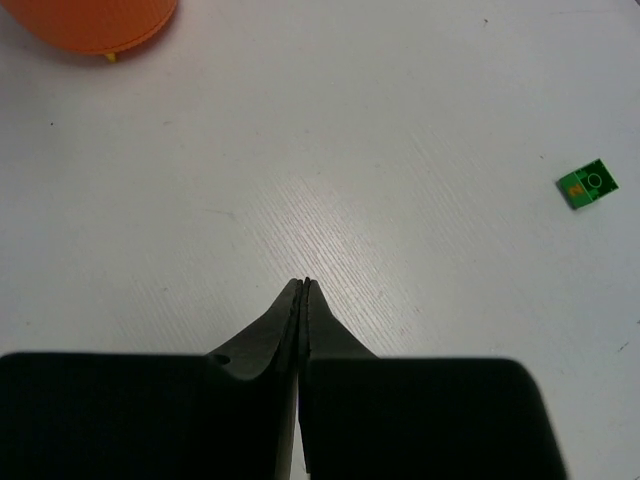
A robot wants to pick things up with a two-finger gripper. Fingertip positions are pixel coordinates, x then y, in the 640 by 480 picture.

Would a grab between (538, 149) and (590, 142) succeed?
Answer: No

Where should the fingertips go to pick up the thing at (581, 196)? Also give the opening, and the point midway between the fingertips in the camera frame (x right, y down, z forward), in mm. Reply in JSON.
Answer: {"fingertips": [[577, 214], [584, 161]], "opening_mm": 55, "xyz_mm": [241, -54, 358]}

